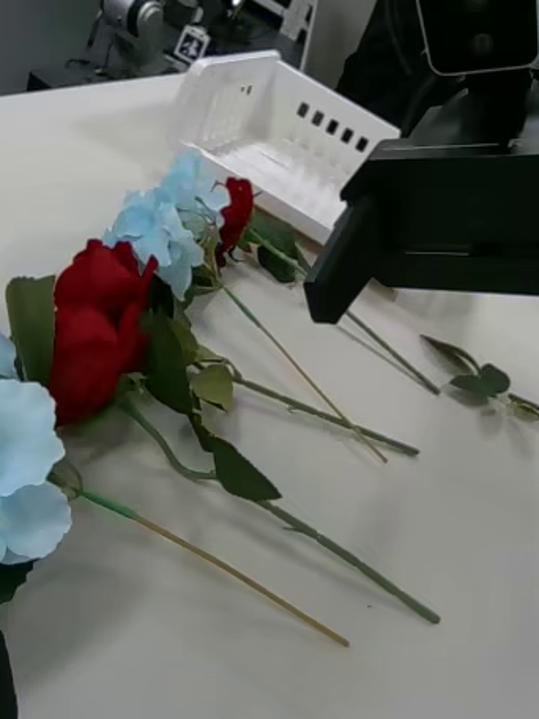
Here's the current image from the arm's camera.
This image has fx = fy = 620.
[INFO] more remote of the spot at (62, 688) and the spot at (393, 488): The spot at (393, 488)
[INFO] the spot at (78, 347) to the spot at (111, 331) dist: 0.027 metres
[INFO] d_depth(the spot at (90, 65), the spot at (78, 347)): 2.231 metres
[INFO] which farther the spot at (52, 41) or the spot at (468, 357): The spot at (52, 41)
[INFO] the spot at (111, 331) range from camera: 0.388 metres
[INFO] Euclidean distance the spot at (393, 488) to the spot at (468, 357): 0.249 metres
